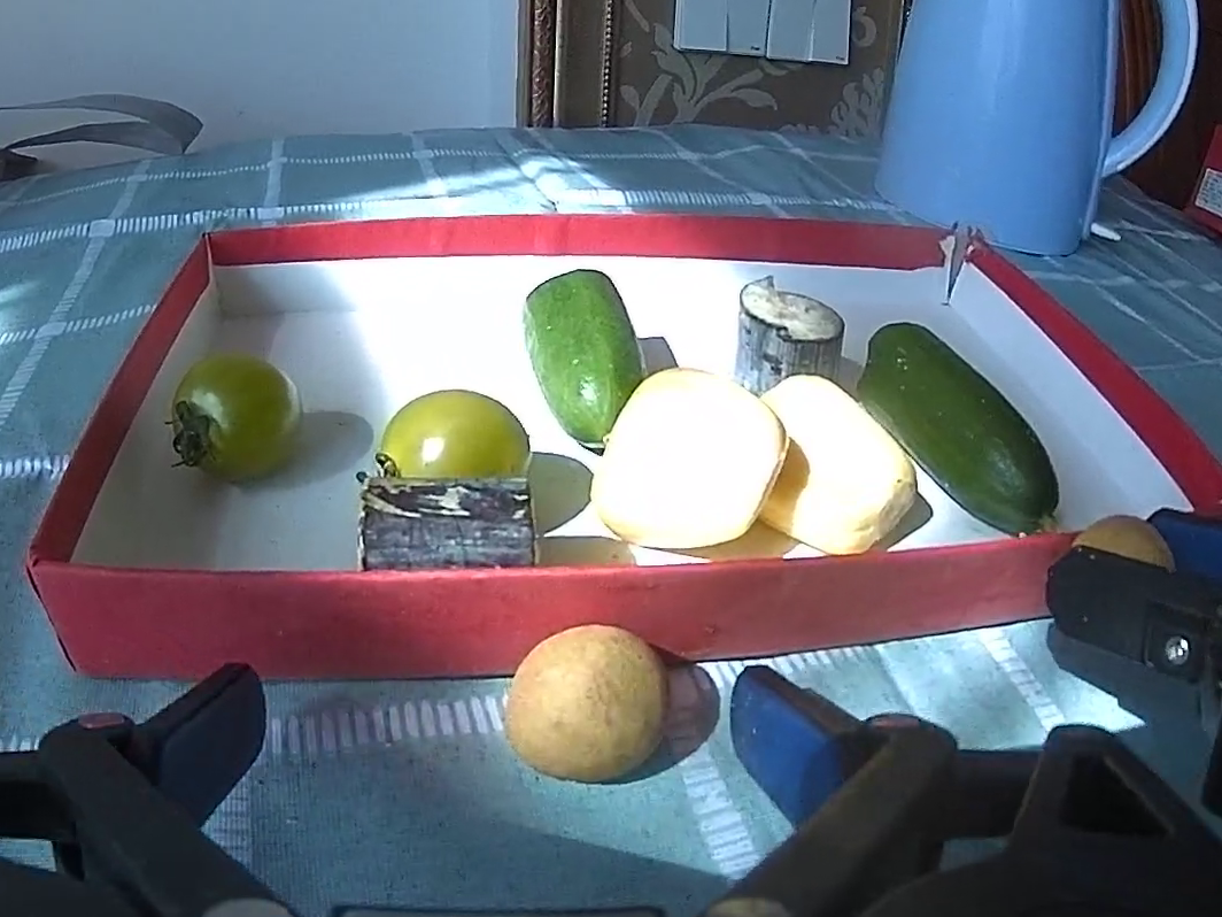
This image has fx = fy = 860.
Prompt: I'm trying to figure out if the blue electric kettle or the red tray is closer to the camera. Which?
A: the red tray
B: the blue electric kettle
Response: A

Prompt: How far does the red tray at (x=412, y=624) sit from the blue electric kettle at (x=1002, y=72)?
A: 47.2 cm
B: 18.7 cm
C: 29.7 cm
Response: A

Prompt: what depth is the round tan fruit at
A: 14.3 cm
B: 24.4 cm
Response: A

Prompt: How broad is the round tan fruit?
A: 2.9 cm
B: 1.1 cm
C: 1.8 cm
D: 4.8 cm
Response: A

